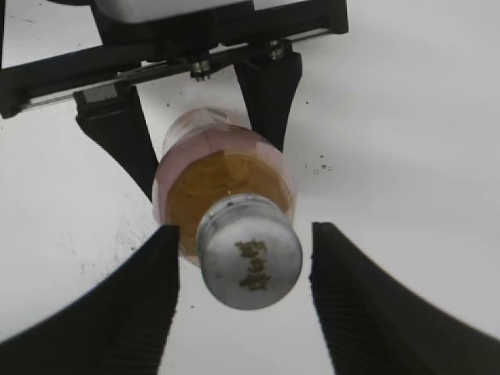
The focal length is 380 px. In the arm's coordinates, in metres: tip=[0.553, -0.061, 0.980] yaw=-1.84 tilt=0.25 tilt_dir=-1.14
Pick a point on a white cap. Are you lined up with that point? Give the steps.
White cap: pixel (250, 252)
Spot straight below the gripper: (248, 253)
Offset right in the picture ~ -0.003 m
Offset up in the picture ~ 0.006 m
Picture right, in the arm's axes = (cos(yaw), sin(yaw)) = (cos(-1.84), sin(-1.84)) = (-0.266, -0.964)
Picture up, in the arm's axes = (-sin(yaw), cos(yaw)) = (0.964, -0.266)
Move = offset right * picture right + offset up * picture up = -0.003 * (-0.266, -0.964) + 0.006 * (0.964, -0.266) = (0.007, 0.001) m
Goal = tip + move = (0.553, -0.061) + (0.007, 0.001) = (0.560, -0.060) m
Distance to move = sqrt(0.007**2 + 0.001**2) = 0.007 m
Lined up (within 0.02 m)? 0.007 < 0.02, so yes
